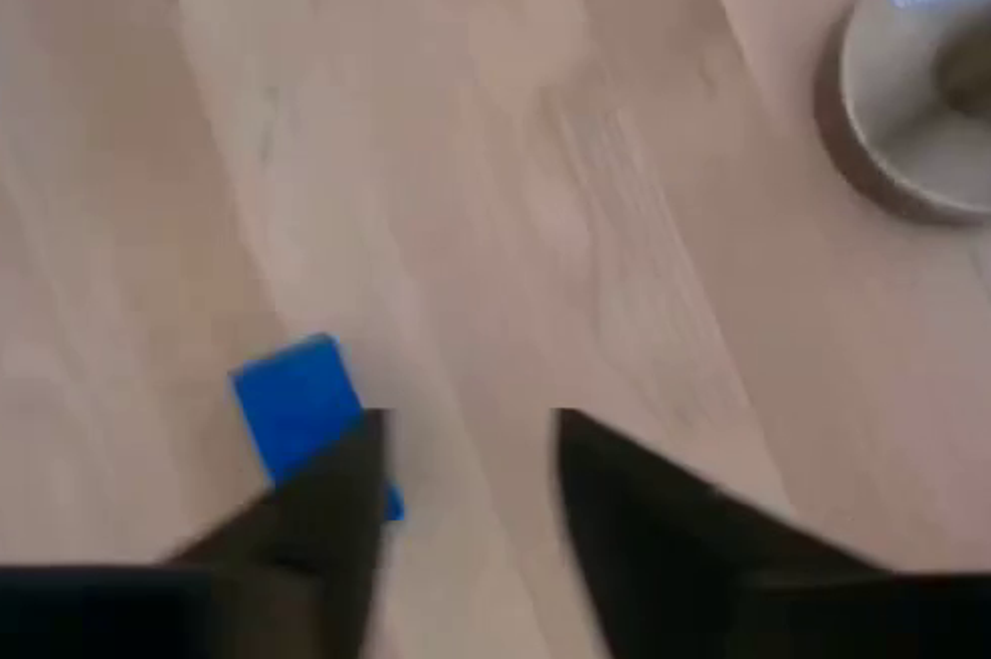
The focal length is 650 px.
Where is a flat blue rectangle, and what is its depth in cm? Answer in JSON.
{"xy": [310, 412], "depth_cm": 19.0}
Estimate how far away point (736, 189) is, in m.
0.224
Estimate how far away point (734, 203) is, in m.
0.223
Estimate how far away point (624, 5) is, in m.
0.230
